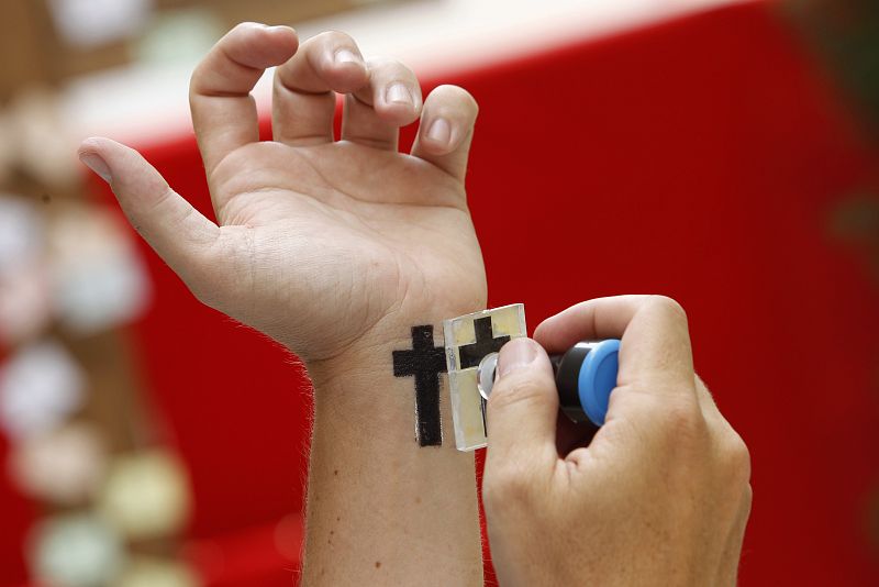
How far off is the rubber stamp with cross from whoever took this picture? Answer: 50.9 centimeters
